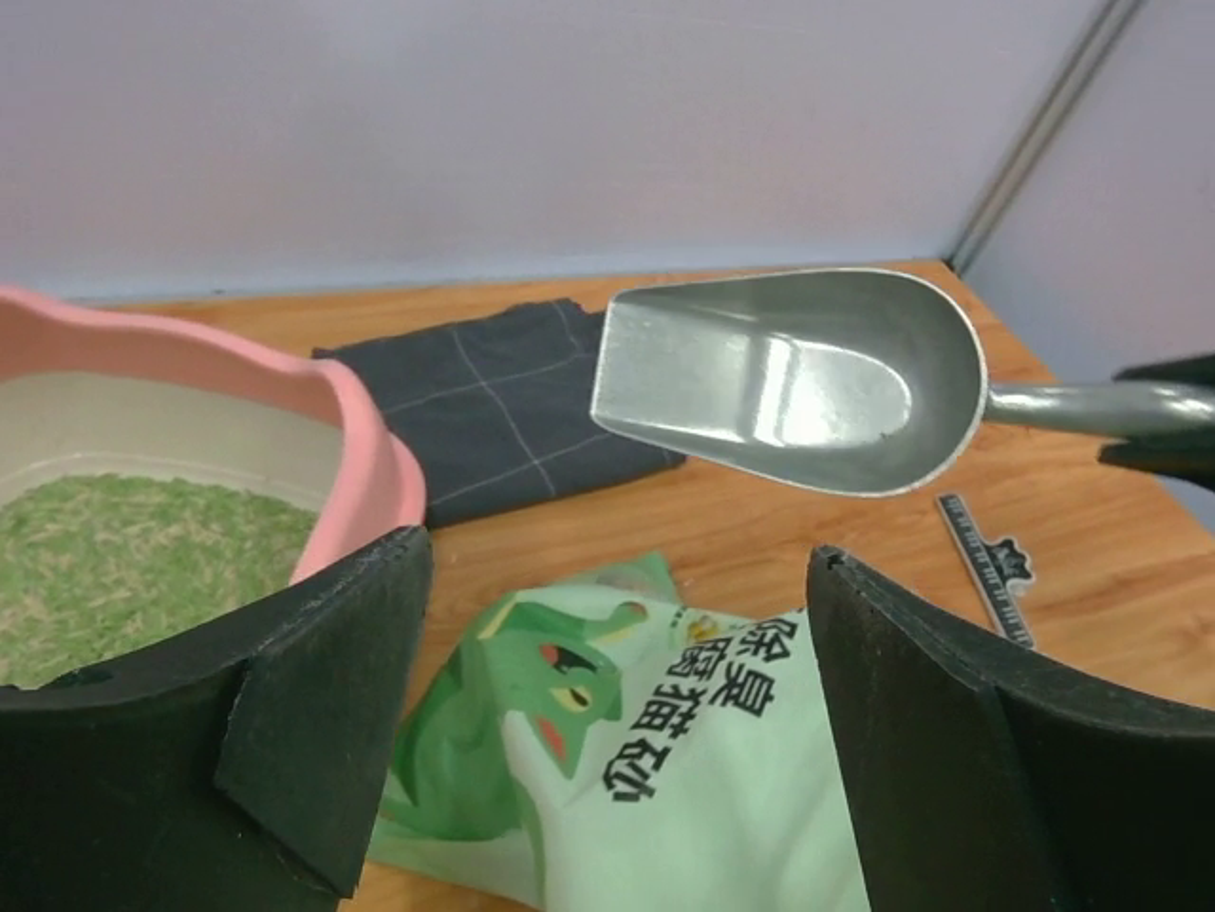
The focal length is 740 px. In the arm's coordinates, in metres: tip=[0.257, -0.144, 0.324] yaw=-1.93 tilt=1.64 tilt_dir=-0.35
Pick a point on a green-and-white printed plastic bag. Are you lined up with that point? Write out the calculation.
Green-and-white printed plastic bag: pixel (617, 749)
Where the gripper would land if lowered straight down: (505, 884)
Gap right in the image ≈ 0.034 m
Gap up in the image ≈ 0.032 m
Image right, in the arm's axes = (cos(yaw), sin(yaw)) = (cos(-1.93), sin(-1.93)) = (-0.352, -0.936)
Image up, in the arm's axes = (-sin(yaw), cos(yaw)) = (0.936, -0.352)
Move = gap right × image right + gap up × image up = 0.034 × (-0.352, -0.936) + 0.032 × (0.936, -0.352) = (0.018, -0.043) m
Target = tip + move = (0.257, -0.144) + (0.018, -0.043) = (0.275, -0.187) m
Distance to move = √(0.018² + (-0.043)²) = 0.047 m
Lined up (within 0.02 m)? 0.047 ≥ 0.02, so no
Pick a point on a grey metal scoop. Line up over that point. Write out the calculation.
Grey metal scoop: pixel (838, 380)
Where the gripper would land if lowered straight down: (505, 884)
Gap right in the image ≈ 0.092 m
Gap up in the image ≈ 0.130 m
Image right, in the arm's axes = (cos(yaw), sin(yaw)) = (cos(-1.93), sin(-1.93)) = (-0.352, -0.936)
Image up, in the arm's axes = (-sin(yaw), cos(yaw)) = (0.936, -0.352)
Move = gap right × image right + gap up × image up = 0.092 × (-0.352, -0.936) + 0.130 × (0.936, -0.352) = (0.089, -0.132) m
Target = tip + move = (0.257, -0.144) + (0.089, -0.132) = (0.346, -0.276) m
Distance to move = √(0.089² + (-0.132)²) = 0.159 m
Lined up to begin with (within 0.02 m)? 0.159 ≥ 0.02, so no
